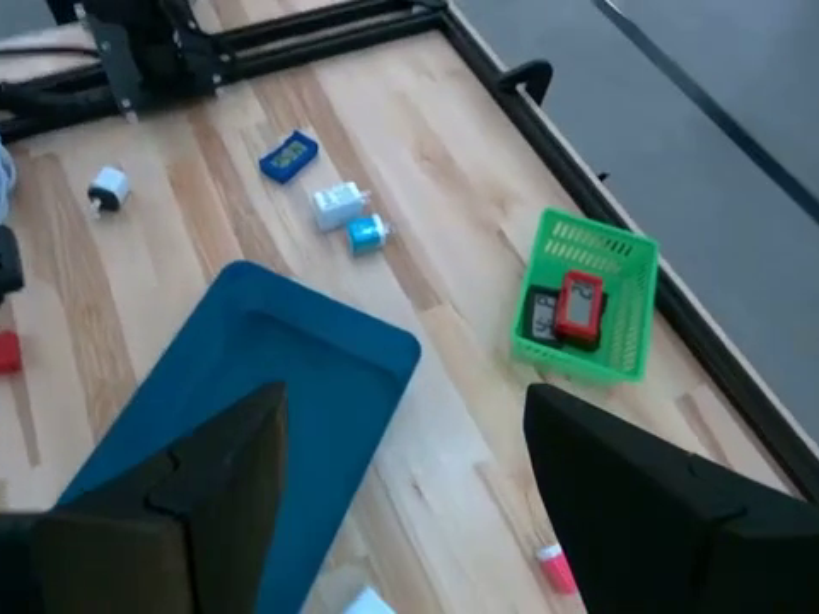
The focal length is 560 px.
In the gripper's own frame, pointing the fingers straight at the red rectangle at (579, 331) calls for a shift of 0.19 m right and 0.14 m down.
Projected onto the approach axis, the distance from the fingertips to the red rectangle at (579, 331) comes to 0.37 m.
